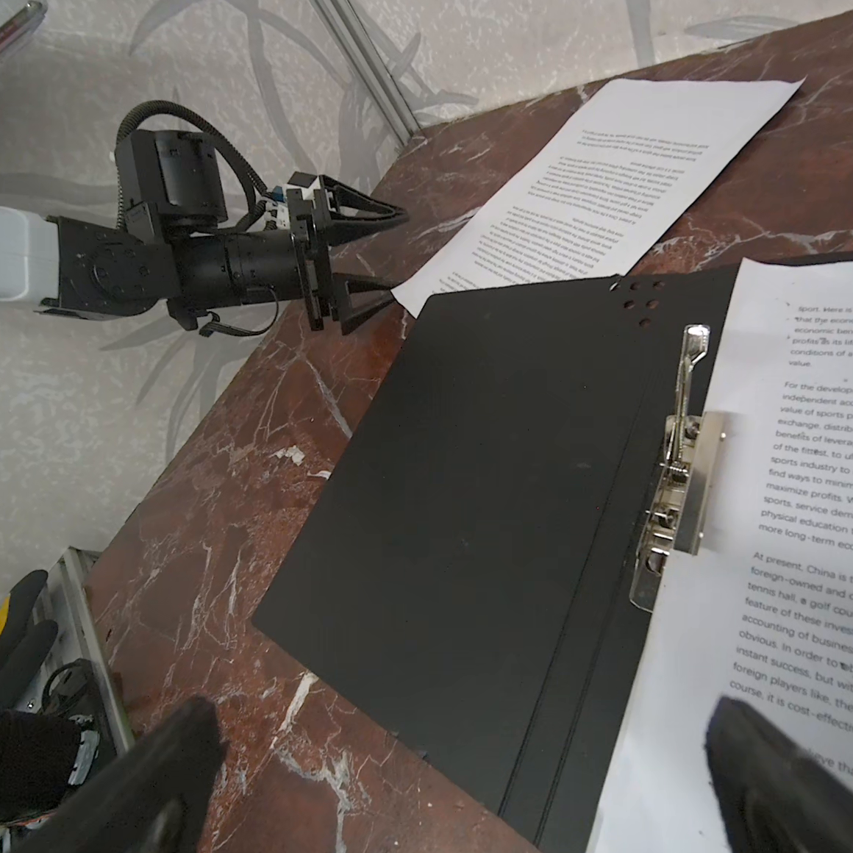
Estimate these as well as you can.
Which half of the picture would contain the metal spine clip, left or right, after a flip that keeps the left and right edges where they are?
Right.
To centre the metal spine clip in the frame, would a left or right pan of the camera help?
Right.
